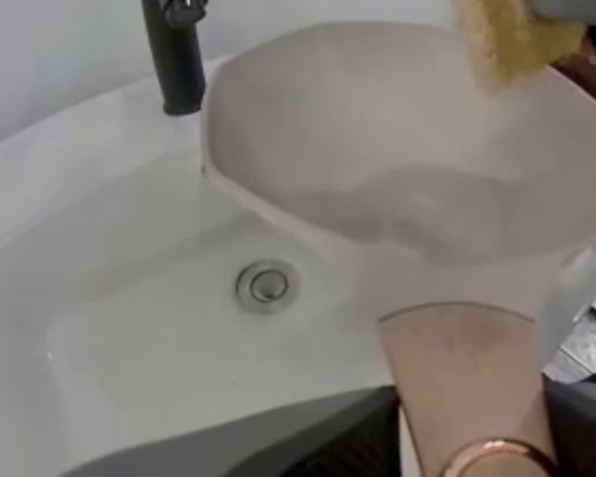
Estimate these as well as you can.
1. Who's closer to the camera, pixel column 502, row 107 or pixel column 175, row 356?
Pixel column 502, row 107.
2. Calculate the distance from pixel column 175, row 356 to pixel column 347, row 327.
Approx. 16.1 centimetres.
3. How far back is pixel column 347, row 327 relative to pixel column 224, row 89, as seen by the camera?
Approx. 7.0 centimetres.
4. ok so pixel column 179, row 76 and pixel column 252, row 277, which one is further away from the camera in this shot
Pixel column 252, row 277.
5. What's the range from the camera to pixel column 568, row 118?
Approx. 19.6 centimetres.
6. need distance pixel column 179, row 76 to pixel column 568, row 118
Approx. 33.0 centimetres.
